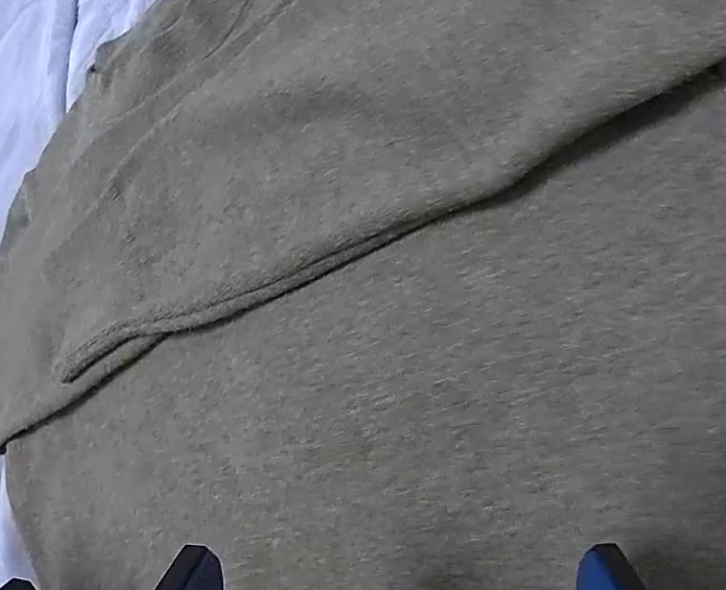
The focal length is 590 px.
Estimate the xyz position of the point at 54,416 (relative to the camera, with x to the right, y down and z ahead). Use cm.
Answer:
(-17.2, 6.1, 29.2)

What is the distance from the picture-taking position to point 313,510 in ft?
0.607

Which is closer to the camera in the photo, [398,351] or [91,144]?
[398,351]

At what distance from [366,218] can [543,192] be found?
5.9 centimetres

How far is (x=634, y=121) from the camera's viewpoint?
150 mm

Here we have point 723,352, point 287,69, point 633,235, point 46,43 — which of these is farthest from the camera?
point 46,43

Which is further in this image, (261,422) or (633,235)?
(261,422)

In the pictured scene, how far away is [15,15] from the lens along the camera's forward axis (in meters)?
0.471

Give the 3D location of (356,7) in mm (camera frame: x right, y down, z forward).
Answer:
(-4, -115, 216)

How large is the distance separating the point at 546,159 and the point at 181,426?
0.170 meters

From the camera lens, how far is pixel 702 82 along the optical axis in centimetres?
14.0

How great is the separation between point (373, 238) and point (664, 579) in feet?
0.436

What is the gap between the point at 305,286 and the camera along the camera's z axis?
0.206 meters

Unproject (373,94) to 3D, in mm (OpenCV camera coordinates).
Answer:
(3, -72, 203)

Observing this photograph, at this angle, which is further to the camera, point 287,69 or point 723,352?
point 287,69

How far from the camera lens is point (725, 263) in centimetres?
12.7

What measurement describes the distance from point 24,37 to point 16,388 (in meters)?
0.333

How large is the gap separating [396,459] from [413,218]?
7.4cm

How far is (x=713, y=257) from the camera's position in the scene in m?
0.130

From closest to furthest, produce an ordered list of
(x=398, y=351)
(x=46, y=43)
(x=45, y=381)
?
(x=398, y=351) → (x=45, y=381) → (x=46, y=43)

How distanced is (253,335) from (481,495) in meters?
0.104

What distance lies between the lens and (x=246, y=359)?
21.5 cm

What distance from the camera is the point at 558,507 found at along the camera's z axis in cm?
14.0
